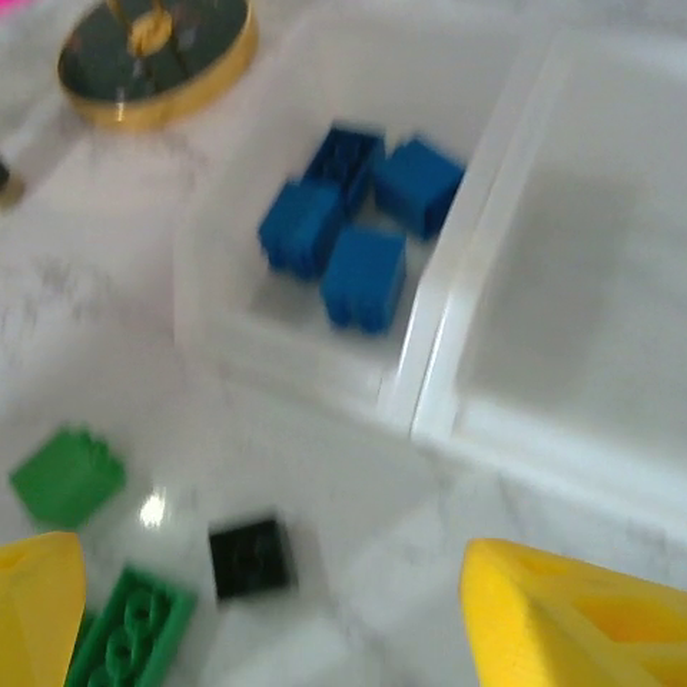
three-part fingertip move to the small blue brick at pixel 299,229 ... 0.5 inches to the right, 0.3 inches up, 8.4 inches forward
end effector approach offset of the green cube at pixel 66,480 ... 5.5 inches
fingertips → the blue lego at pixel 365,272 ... 7.5 inches
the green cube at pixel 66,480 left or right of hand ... left
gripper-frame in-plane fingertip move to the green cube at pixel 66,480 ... 3.8 inches to the left, 3.6 inches down
